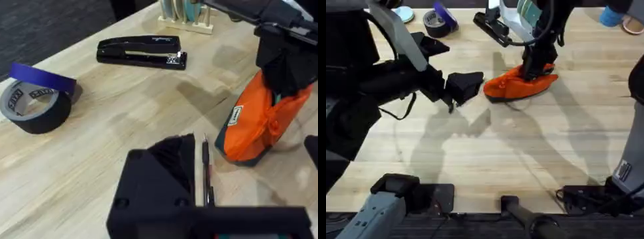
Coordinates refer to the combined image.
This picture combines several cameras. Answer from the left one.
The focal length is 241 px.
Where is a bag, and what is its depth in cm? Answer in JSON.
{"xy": [260, 123], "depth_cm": 33.6}
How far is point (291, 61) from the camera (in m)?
0.32
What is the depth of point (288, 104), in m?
0.34
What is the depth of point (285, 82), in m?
0.35
